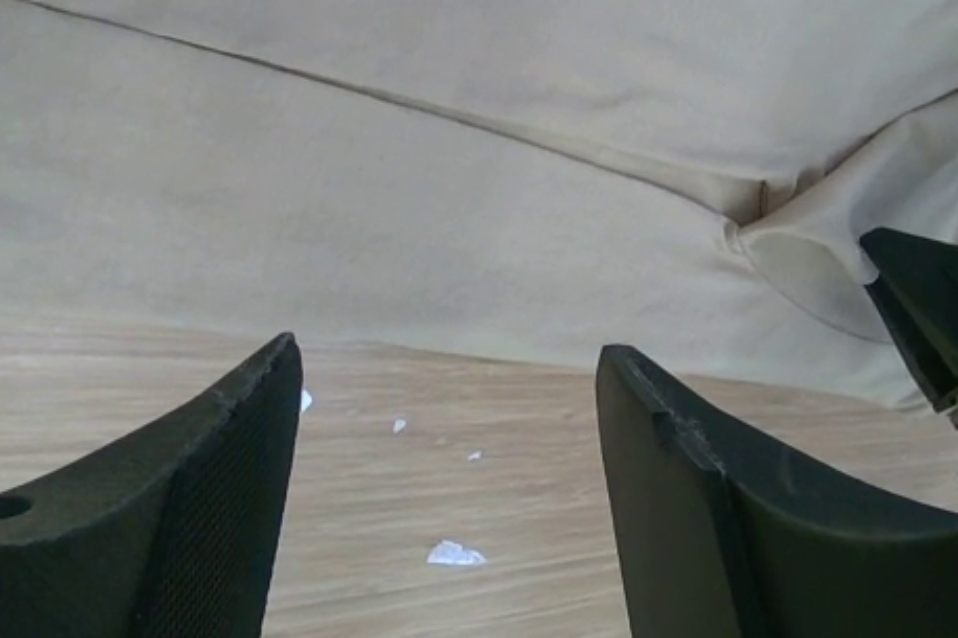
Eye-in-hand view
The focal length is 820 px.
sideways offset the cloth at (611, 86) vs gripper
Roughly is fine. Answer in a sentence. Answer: The off-center distance of the cloth at (611, 86) from the gripper centerline is 6 cm to the right.
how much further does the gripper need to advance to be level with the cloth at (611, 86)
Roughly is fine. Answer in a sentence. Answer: Counting only the direction the gripper points, the cloth at (611, 86) is ahead of the jaw tips by 17 cm.
